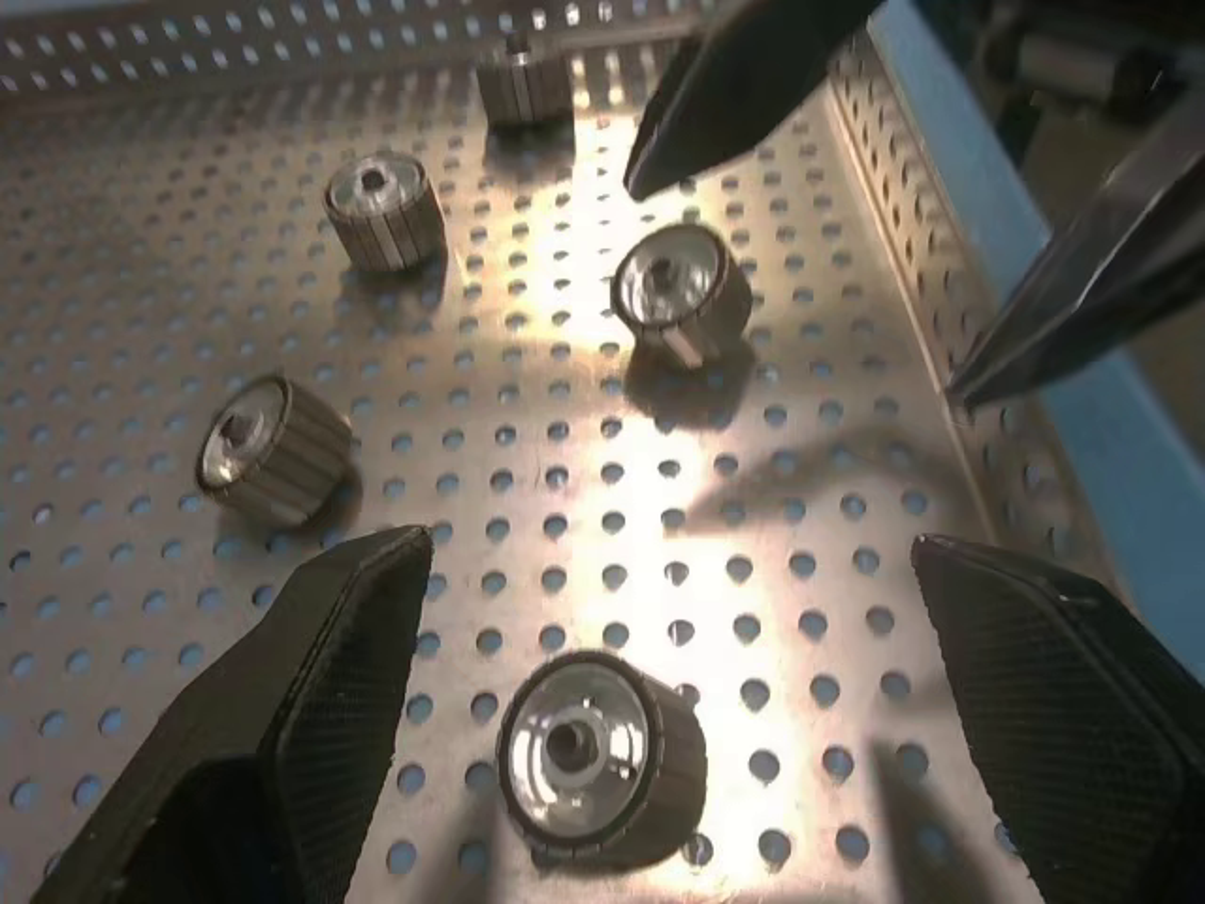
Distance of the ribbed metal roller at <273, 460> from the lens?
18.3 cm

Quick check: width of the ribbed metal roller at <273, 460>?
3.6 cm

